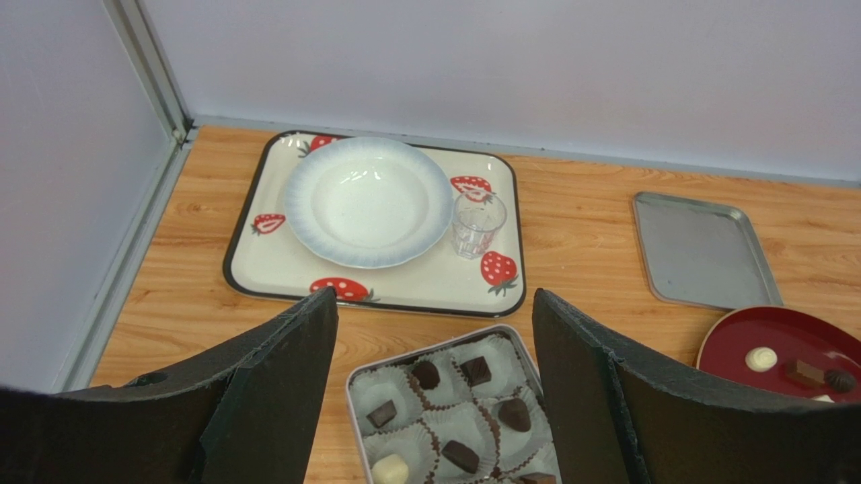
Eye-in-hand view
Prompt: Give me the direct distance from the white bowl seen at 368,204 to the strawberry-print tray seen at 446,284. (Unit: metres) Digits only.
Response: 0.147

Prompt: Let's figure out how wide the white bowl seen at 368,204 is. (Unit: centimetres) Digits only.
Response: 20.7

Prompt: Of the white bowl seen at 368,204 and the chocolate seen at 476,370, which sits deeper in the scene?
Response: white bowl

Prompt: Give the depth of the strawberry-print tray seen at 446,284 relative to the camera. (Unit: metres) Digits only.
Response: 0.535

